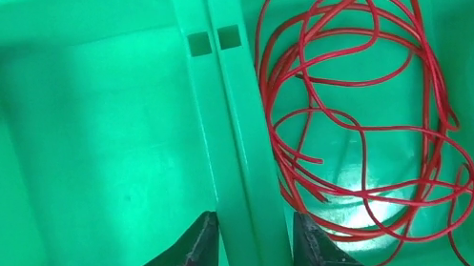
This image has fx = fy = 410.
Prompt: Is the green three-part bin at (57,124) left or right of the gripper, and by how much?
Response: left by 98 millimetres

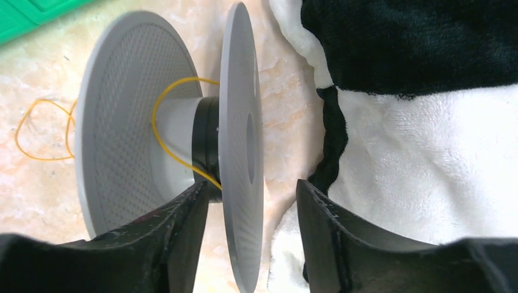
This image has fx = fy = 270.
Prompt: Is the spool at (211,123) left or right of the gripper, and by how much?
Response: left by 26 millimetres

